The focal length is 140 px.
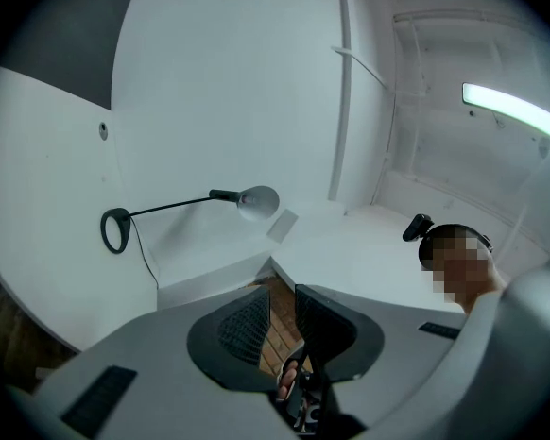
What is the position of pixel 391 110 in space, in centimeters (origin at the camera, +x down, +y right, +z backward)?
(-119.5, 126.4, -103.1)

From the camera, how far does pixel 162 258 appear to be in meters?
0.62

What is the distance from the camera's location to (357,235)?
3.260 feet

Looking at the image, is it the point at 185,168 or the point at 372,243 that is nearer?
the point at 185,168

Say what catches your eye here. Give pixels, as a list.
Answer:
- lit ceiling tube [516,112]

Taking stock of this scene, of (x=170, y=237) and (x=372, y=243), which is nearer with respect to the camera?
(x=170, y=237)

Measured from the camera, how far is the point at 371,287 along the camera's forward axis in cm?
60.0

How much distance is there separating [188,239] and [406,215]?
2018 mm

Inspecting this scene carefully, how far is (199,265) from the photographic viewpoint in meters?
0.68

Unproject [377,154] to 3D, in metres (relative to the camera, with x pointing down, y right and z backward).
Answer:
(-0.679, 1.056, -1.188)

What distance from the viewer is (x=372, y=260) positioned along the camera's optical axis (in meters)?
0.76

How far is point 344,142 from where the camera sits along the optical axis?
0.89 meters

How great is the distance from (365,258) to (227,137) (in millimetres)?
1014

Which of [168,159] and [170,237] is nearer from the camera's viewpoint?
[168,159]

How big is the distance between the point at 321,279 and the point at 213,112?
923 mm

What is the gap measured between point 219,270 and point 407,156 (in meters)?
2.04

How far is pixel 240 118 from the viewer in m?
0.56

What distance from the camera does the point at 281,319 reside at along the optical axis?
2.057ft
